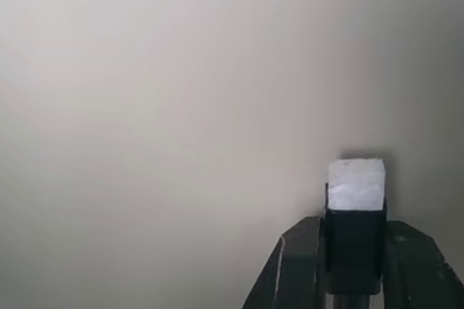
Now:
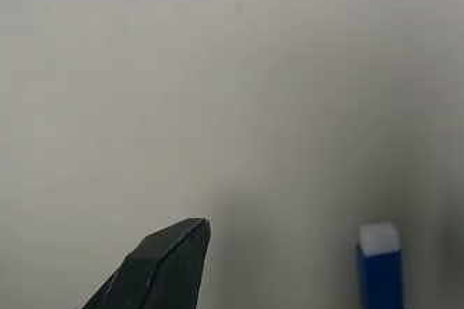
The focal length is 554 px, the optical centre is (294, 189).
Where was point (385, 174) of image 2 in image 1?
out of view
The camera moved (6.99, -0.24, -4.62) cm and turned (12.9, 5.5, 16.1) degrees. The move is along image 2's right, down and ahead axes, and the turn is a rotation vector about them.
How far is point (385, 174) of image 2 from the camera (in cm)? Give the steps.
Same point in image 1: out of view, so can't triangulate
Estimated depth ≈ 17.1 cm
